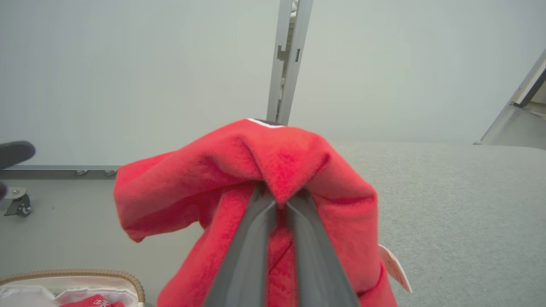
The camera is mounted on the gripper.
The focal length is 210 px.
I need the actual distance from point (431, 287) to point (97, 169), not the on-screen one.
(A) 194.7 cm
(B) 419.5 cm
(C) 41.9 cm
(D) 90.3 cm
-> (D) 90.3 cm
I need the actual distance from point (321, 120) to point (494, 62), not the on-screen one.
(A) 67.0 cm
(B) 42.8 cm
-> (A) 67.0 cm
I need the actual distance from point (433, 140) to point (464, 68), not the on-screen one.
(A) 13.7 cm
(B) 65.1 cm
(C) 29.8 cm
-> (C) 29.8 cm
Of point (433, 140) and point (431, 287), which one is farther from the camera?
(A) point (433, 140)
(B) point (431, 287)
-> (A) point (433, 140)
Find the depth of point (97, 169).
(A) 28.1 cm
(B) 17.9 cm
(C) 69.4 cm
(D) 44.2 cm
-> (C) 69.4 cm
depth of point (464, 68)
(A) 71.5 cm
(B) 153.8 cm
(C) 330.8 cm
-> (A) 71.5 cm
What's the z-distance of point (321, 120) from the camera?
(A) 74.0 cm
(B) 42.7 cm
(C) 222.8 cm
(D) 128.4 cm
-> (A) 74.0 cm
